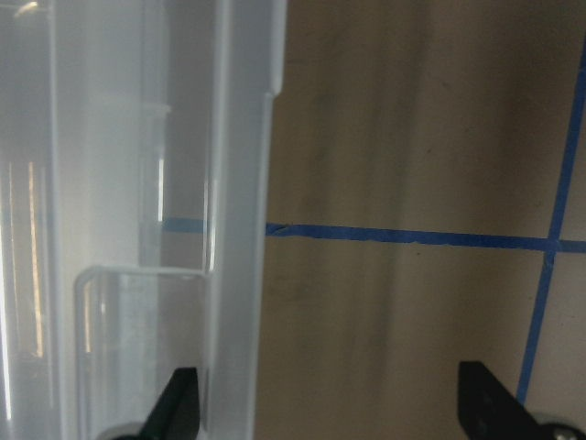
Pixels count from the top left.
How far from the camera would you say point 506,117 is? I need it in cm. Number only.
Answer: 31.8
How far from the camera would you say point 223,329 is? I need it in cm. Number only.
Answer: 31.2
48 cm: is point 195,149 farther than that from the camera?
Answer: No
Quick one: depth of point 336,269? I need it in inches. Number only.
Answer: 12.9
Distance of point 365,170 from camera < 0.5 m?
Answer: Yes
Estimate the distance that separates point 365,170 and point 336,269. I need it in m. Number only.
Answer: 0.078
